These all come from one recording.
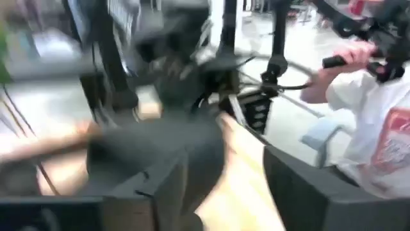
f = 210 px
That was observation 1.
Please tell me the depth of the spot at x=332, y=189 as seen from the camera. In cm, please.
6.2 centimetres
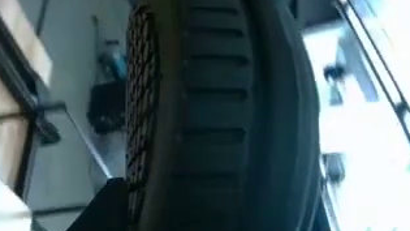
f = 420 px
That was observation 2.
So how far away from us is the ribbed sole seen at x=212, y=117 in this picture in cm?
6.2 centimetres
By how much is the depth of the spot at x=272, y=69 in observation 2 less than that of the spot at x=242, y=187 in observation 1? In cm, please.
45.7 centimetres
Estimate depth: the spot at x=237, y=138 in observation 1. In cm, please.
69.5 centimetres
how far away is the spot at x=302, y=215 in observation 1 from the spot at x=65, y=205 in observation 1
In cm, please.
6.9 centimetres
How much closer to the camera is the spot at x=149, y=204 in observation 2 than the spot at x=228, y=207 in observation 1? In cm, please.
41.4 centimetres
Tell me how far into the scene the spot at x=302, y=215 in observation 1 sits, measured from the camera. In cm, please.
7.0 centimetres
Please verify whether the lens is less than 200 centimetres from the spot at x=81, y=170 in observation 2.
no
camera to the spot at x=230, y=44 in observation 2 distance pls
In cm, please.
6.6 centimetres
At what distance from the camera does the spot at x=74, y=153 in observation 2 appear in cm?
306.5 centimetres
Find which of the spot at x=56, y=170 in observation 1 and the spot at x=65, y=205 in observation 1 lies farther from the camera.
the spot at x=56, y=170 in observation 1
